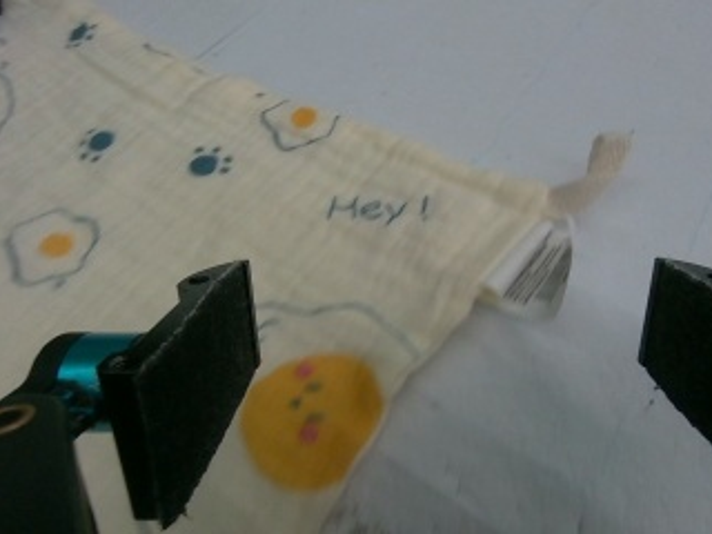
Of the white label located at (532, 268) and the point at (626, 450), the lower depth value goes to the point at (626, 450).
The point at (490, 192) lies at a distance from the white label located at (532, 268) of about 0.031 m.
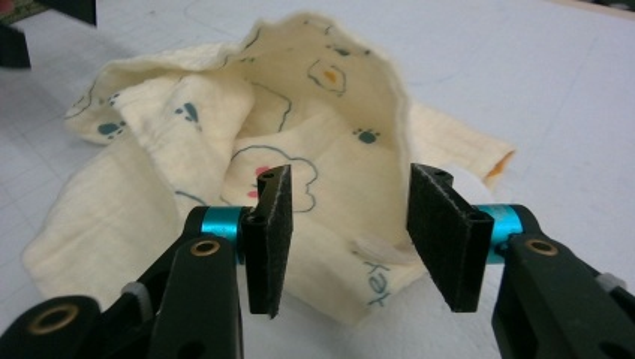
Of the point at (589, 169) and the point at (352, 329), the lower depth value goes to the point at (352, 329).
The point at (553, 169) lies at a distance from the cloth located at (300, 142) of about 0.146 m.
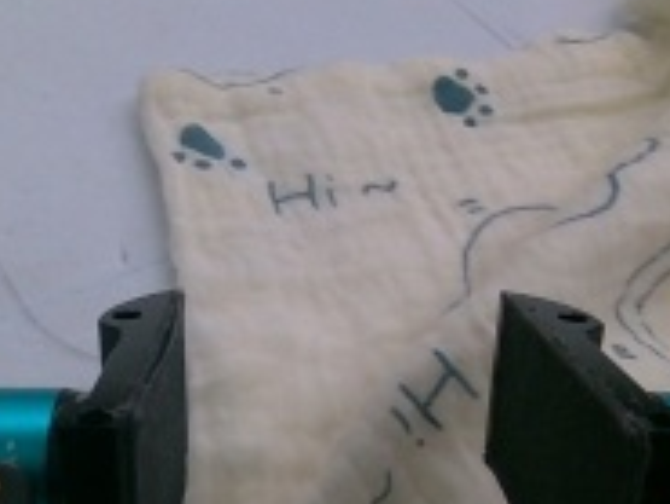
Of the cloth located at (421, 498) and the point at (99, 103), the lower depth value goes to the cloth located at (421, 498).
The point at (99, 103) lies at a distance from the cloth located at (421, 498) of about 0.123 m.
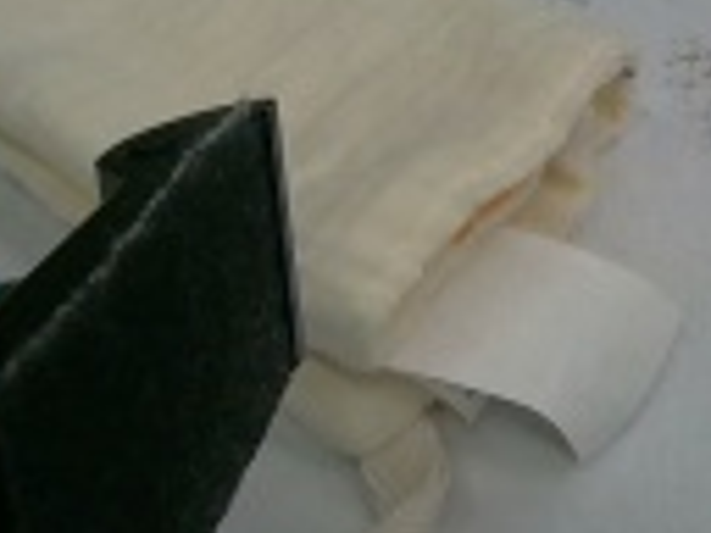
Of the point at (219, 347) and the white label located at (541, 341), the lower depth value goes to the point at (219, 347).
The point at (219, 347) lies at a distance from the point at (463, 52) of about 0.106 m.
